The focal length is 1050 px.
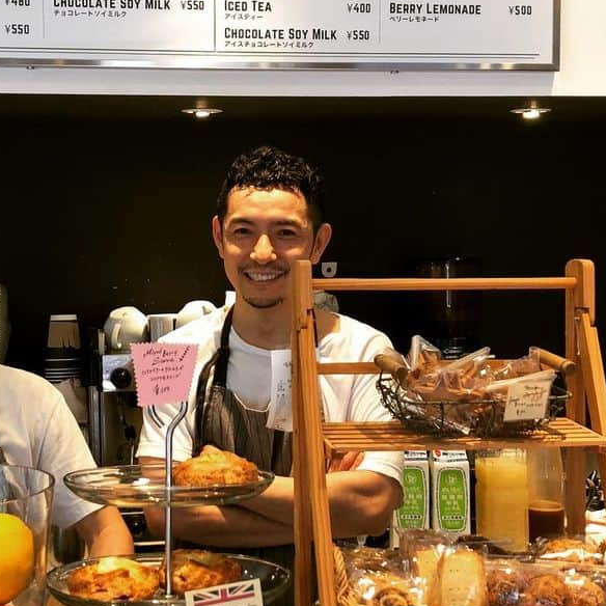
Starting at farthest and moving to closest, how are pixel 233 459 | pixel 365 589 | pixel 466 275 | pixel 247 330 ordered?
pixel 466 275 > pixel 247 330 > pixel 233 459 > pixel 365 589

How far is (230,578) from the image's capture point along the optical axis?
4.79ft

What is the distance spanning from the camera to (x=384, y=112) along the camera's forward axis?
317cm

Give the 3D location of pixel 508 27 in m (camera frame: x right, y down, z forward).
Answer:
(0.54, -0.72, 2.83)

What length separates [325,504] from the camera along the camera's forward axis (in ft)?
4.48

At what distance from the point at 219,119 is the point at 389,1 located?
0.73m

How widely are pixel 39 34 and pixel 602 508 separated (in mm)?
2141

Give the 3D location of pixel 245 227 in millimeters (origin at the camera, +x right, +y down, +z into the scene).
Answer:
(-116, -151, 2111)

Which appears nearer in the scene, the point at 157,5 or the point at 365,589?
the point at 365,589

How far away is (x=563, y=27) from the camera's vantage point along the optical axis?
2.87 metres

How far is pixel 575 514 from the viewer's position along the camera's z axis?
1.67m

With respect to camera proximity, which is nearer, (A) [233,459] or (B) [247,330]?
(A) [233,459]

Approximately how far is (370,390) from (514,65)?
44.5 inches

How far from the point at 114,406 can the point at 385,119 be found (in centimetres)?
126

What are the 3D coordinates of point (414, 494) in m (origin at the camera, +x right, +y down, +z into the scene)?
(0.31, 0.54, 3.02)

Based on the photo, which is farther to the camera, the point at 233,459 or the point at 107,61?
the point at 107,61

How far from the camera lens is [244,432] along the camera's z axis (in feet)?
7.31

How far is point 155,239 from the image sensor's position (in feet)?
11.0

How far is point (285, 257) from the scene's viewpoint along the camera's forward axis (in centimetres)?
212

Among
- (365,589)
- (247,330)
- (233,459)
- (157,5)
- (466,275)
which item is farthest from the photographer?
(466,275)

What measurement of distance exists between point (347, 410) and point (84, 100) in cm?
114

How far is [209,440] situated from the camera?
2.24 metres

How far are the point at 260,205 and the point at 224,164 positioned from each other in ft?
4.28
